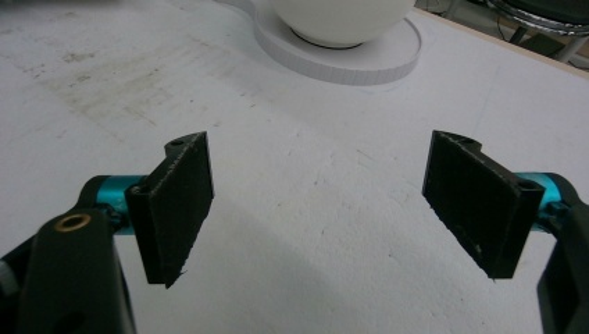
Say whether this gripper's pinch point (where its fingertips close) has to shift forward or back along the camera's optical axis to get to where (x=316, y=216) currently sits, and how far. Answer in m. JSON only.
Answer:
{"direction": "forward", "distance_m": 0.058}

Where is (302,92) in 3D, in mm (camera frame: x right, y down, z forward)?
(6, -59, 242)

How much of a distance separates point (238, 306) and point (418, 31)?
1.013 feet

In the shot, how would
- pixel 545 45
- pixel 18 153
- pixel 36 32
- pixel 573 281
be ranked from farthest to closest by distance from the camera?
pixel 545 45, pixel 36 32, pixel 18 153, pixel 573 281

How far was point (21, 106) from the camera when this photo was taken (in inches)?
7.69

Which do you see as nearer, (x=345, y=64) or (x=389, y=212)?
(x=389, y=212)

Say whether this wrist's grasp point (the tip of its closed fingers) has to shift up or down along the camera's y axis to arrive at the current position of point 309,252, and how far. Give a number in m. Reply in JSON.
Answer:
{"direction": "down", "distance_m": 0.038}

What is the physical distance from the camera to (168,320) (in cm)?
12.8

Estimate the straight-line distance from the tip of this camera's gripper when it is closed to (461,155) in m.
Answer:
0.048

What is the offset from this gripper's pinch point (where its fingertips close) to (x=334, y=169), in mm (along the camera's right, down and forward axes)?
(17, -5, 82)

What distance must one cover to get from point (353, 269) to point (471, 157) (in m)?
0.087

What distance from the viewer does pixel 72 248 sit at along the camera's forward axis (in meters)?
0.059

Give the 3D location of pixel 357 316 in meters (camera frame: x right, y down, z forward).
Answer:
(0.029, 0.069, 0.139)

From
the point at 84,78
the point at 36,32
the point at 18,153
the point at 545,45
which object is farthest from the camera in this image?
the point at 545,45

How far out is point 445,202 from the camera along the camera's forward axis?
100mm

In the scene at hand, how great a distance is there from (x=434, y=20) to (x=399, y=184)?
0.283 meters

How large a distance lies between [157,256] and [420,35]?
322 mm

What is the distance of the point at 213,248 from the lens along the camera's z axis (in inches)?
5.94

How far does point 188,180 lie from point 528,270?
18.3 cm

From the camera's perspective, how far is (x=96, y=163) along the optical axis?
6.82 inches

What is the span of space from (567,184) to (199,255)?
0.143m

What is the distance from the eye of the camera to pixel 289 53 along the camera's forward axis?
0.254 metres

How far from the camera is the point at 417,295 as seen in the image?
0.148 meters

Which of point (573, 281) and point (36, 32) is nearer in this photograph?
point (573, 281)

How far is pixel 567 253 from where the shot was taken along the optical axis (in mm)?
64

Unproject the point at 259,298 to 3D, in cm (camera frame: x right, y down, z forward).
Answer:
(-1.6, 6.1, 13.9)

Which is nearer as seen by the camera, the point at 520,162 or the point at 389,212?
the point at 389,212
